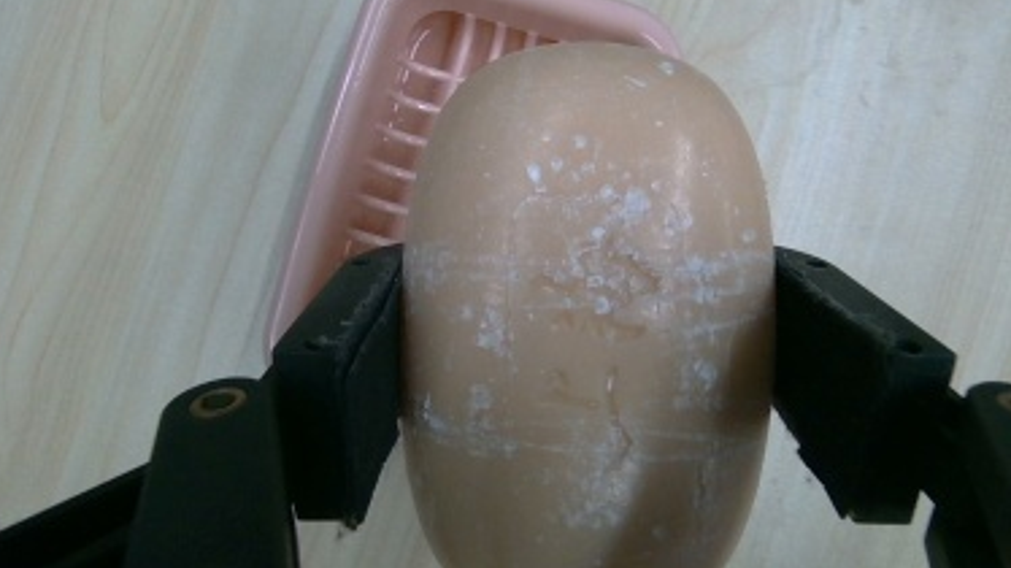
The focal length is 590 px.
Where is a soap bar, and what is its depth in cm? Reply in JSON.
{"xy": [587, 261], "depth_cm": 7.6}
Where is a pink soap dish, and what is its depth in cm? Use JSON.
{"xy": [455, 12], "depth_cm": 16.3}
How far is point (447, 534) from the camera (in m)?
0.08
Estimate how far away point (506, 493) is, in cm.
7.6
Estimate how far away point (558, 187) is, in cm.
7.7
